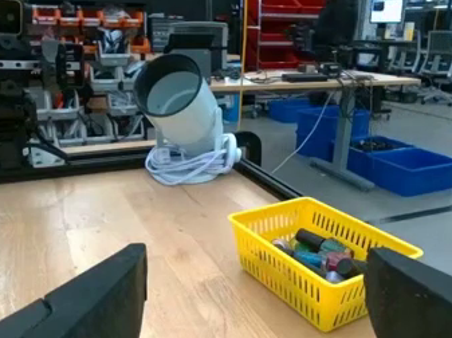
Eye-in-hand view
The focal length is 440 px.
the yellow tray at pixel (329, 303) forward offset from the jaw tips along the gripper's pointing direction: 0.193 m.
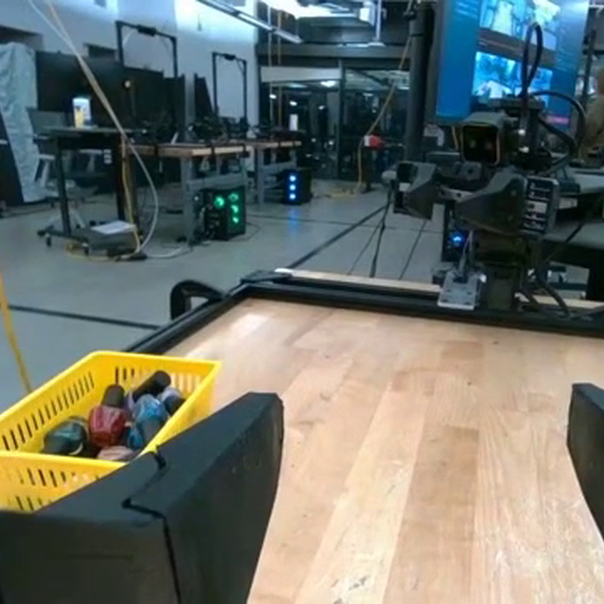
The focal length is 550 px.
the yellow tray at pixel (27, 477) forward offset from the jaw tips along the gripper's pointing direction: 0.170 m.
